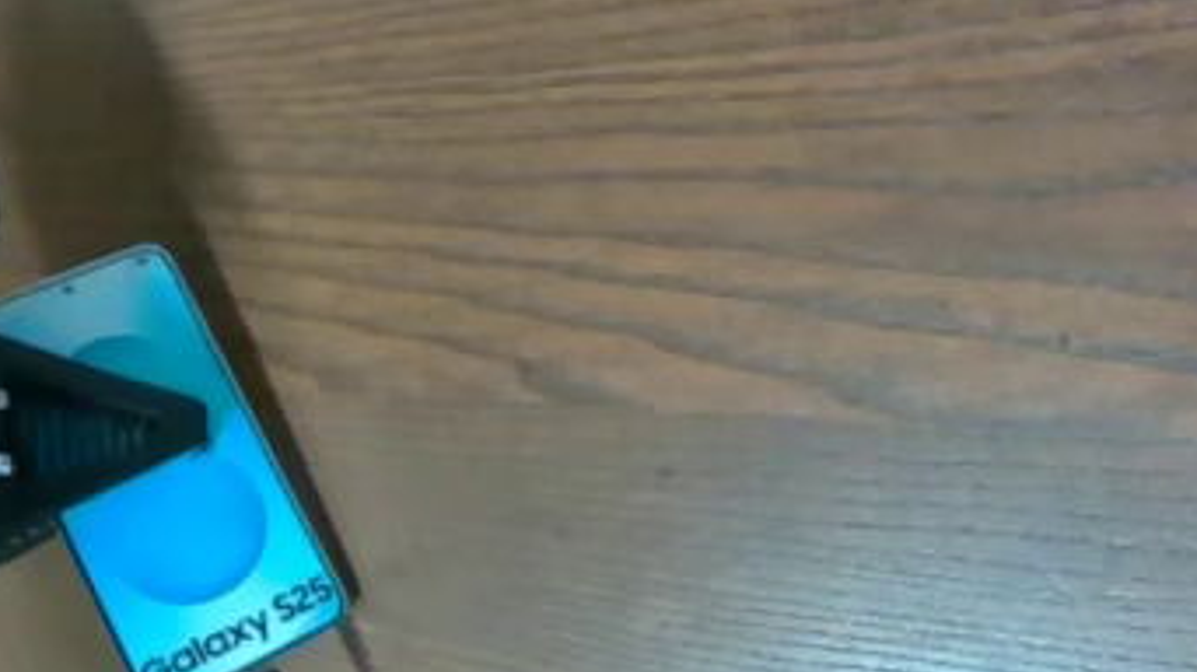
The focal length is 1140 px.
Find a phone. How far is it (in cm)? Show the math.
Position in the image: (204, 561)
Edge pixels: (65, 514), (256, 425)
Size in the image = √((256 - 65)² + (514 - 425)²) = 211 px
Physical size ≈ 6.5 cm
Distance = focal length · physical size / size in the image = 1140 · 6.5 / 211 = 35.1 cm
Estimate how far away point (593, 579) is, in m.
0.323
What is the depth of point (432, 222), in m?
0.345
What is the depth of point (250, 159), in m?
0.387
